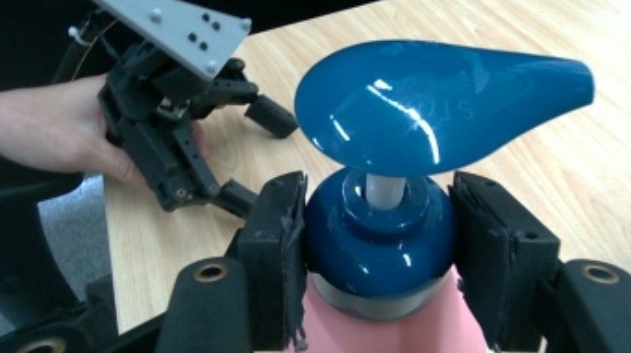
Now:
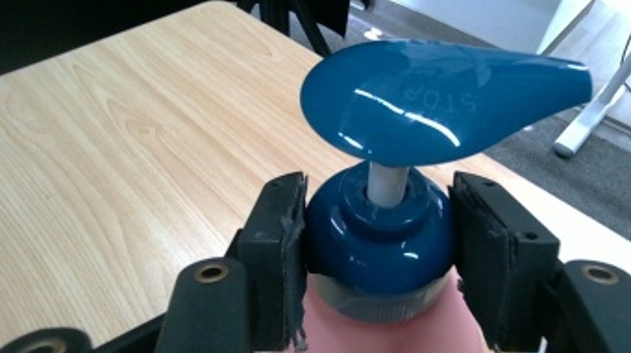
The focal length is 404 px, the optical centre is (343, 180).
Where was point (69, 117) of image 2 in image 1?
[446, 37]
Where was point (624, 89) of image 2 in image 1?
out of view
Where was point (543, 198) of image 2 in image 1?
out of view
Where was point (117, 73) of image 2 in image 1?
[476, 9]
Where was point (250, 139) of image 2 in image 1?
[615, 81]
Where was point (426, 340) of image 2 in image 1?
moved
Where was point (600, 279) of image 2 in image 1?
on the gripper
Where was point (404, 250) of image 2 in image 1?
moved
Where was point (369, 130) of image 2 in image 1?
moved
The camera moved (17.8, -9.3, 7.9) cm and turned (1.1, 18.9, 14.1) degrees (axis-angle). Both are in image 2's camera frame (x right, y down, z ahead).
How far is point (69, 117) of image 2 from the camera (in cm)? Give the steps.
Match in image 1: (446, 37)
Lens distortion: small
Corrected for the turn = (446, 37) rotated by (-1.1, -18.9, -14.1) degrees = (276, 44)
Disparity in x = 276 - 69 = 207 px
Pixels from centre = 276 - 343 = -67 px
Depth = (focal length * move right - pixels from centre * move ahead) / disparity = (404 * 17.8 - (-67) * 7.9) / 207 = (7191.2 - (-529.3)) / 207 = 7720.5 / 207 = 37.3 cm
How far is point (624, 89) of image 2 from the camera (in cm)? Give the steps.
Match in image 1: out of view, so can't triangulate
Estimated depth ~ 151.3 cm
